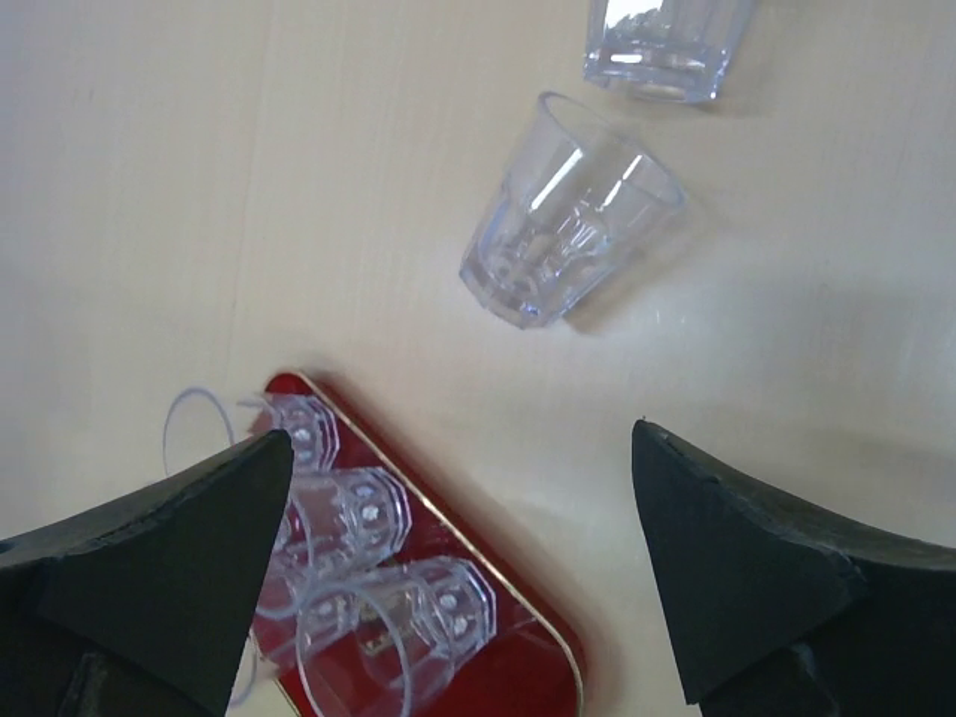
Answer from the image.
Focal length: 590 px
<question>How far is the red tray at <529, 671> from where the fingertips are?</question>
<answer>around 16.7 cm</answer>
